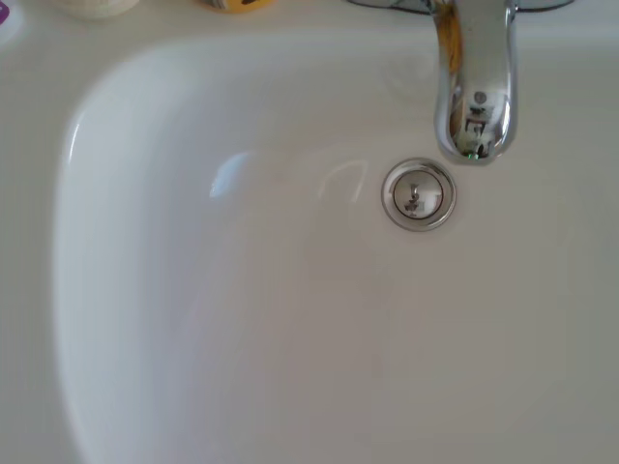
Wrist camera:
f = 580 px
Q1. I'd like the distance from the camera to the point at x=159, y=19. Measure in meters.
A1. 0.597 m

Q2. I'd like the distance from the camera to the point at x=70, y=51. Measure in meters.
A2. 0.587 m

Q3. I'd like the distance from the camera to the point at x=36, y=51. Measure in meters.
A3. 0.586 m

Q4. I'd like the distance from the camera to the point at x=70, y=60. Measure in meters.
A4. 0.586 m

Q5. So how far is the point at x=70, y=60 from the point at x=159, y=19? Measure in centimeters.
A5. 9.8 cm

